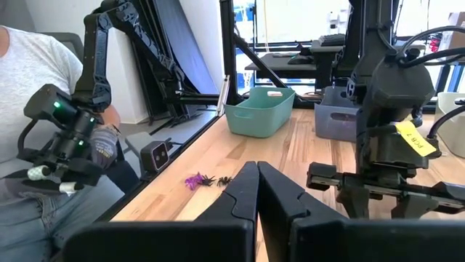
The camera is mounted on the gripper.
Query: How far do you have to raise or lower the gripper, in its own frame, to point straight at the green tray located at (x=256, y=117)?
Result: 4.1 in down
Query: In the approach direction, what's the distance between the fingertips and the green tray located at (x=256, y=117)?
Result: about 16.7 in
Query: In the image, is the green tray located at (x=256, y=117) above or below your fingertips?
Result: above
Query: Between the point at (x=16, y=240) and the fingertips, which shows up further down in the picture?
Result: the point at (x=16, y=240)
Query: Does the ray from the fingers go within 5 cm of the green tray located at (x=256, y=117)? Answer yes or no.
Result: no
